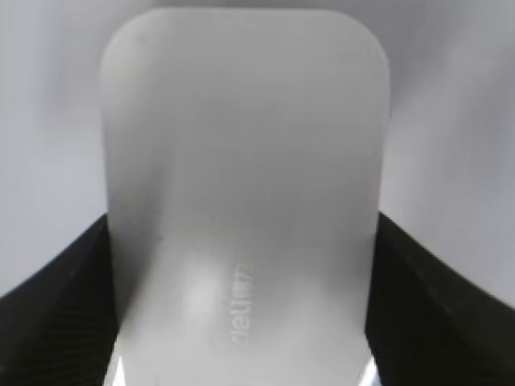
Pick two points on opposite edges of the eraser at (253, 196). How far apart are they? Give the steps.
True span ≈ 5.9 cm
Edges: (108, 196), (378, 196)
Span in pixels = 378 - 108 = 270 px
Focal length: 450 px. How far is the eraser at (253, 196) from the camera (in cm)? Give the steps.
Distance from the camera = focal length * true span / span in pixels = 450 * 5.9 / 270 = 9.8 cm
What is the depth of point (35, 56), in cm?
16.4
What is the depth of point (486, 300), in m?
0.079
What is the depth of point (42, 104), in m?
0.169
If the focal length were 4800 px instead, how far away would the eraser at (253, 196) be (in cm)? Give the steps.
Distance from the camera = focal length * true span / span in pixels = 4800 * 5.9 / 270 = 104.9 cm
